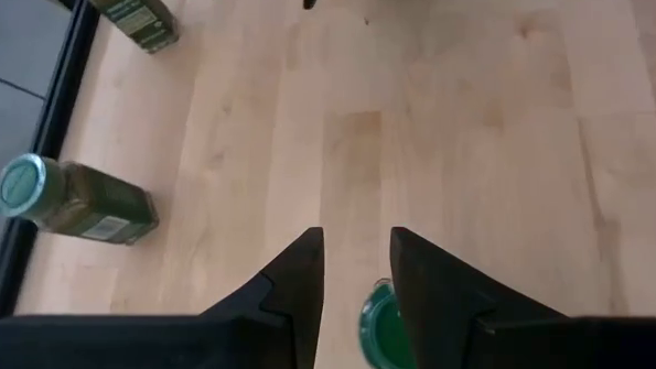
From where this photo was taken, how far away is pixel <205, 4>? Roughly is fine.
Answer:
Approximately 0.39 metres.
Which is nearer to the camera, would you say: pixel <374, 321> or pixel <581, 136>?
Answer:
Pixel <374, 321>.
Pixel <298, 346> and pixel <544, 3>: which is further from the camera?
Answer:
Pixel <544, 3>.
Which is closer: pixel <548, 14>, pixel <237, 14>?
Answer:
Pixel <548, 14>.
